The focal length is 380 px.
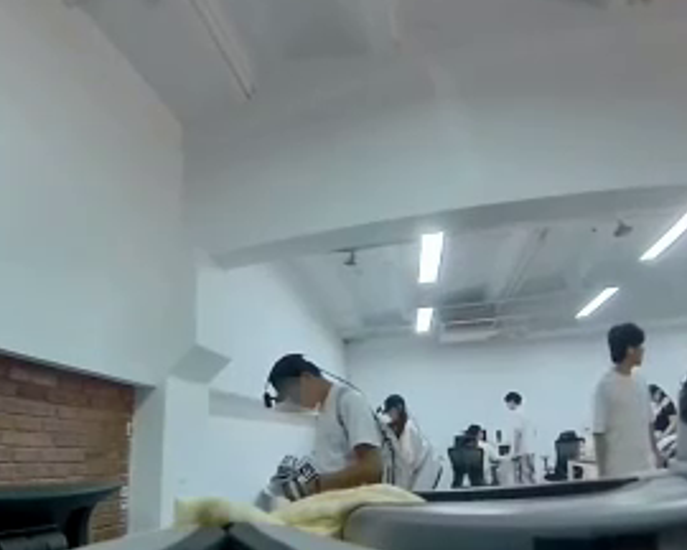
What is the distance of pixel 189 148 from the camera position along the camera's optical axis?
7.336 ft

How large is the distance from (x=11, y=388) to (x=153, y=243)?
102.2 cm

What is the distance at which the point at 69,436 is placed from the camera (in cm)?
115.2

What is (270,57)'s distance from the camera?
2.180 metres

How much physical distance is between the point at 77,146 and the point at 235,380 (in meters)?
1.706

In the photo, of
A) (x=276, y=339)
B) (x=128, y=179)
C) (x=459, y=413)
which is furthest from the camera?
(x=459, y=413)

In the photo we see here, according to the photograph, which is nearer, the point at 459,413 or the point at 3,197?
the point at 3,197

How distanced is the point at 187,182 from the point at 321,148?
80.8 centimetres

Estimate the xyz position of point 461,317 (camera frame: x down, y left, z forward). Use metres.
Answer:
(0.602, -1.801, 5.961)

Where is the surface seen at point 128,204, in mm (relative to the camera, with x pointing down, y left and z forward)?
(-366, 987, 1628)

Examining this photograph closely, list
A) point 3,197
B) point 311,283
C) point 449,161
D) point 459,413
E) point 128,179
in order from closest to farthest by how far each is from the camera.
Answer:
point 3,197 → point 128,179 → point 449,161 → point 311,283 → point 459,413

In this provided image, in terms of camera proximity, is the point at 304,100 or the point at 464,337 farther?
the point at 464,337

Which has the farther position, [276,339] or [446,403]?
[446,403]

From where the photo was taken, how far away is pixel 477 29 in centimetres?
217.3

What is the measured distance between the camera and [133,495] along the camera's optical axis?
55.61 inches

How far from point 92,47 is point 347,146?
135.3 centimetres

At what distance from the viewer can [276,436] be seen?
2.996 meters

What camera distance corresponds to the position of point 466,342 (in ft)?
20.087

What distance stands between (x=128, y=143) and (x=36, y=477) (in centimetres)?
159.6

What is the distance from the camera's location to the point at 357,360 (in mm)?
6136

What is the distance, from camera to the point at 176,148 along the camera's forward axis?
85.32 inches

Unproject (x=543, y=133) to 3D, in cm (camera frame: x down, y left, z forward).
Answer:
(-70.4, -100.1, 190.7)

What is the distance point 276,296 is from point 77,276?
2.221 metres
